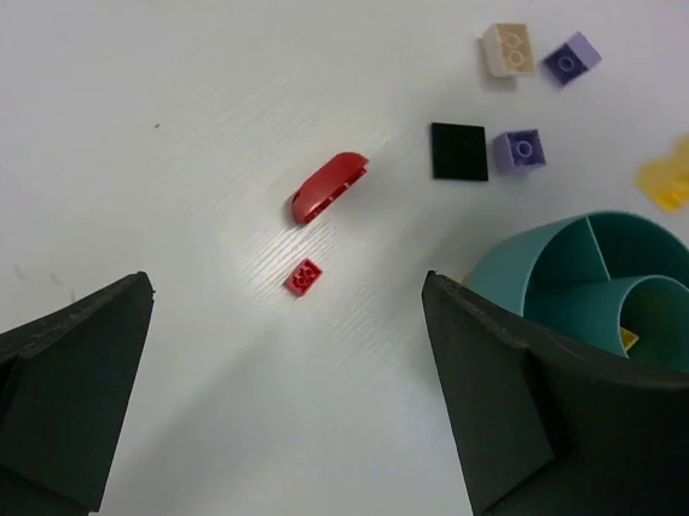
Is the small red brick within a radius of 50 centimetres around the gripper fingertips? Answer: Yes.
